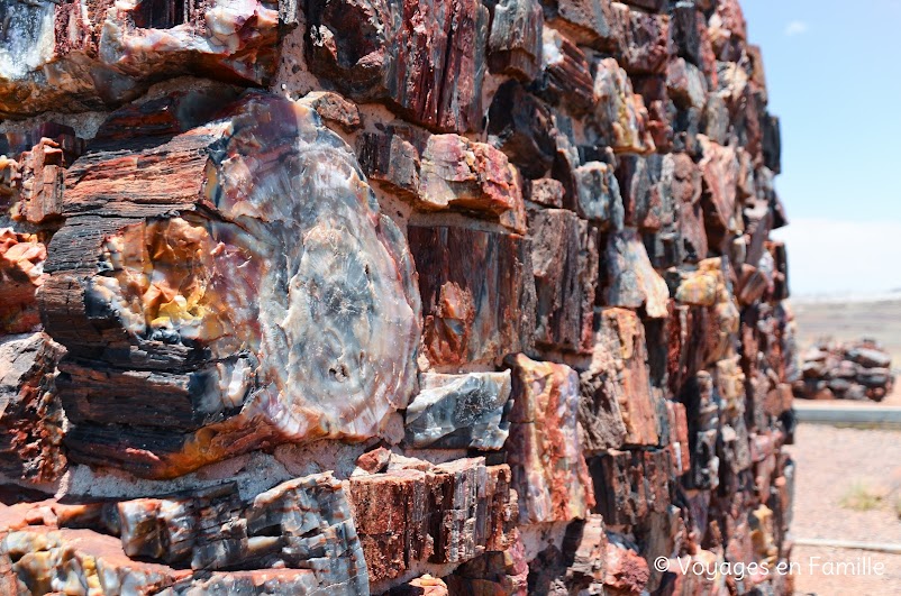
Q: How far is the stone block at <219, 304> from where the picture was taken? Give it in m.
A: 1.11
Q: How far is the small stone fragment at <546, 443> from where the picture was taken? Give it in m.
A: 1.59
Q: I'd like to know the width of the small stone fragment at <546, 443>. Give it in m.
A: 0.08
